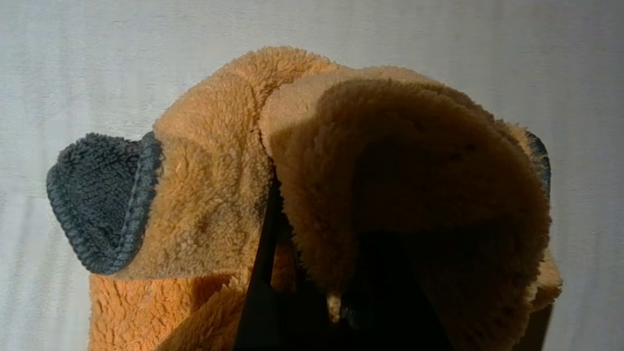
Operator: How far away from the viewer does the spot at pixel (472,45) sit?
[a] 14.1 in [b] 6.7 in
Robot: b
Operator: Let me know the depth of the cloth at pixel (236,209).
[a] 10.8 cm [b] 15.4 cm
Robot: a
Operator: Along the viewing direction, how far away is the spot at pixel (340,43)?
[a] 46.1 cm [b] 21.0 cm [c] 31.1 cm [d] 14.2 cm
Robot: d
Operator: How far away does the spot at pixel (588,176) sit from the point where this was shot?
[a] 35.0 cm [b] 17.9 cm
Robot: b
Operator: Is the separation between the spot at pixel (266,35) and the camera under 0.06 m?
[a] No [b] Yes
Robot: a
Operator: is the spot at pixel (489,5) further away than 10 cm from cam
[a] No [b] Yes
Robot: b
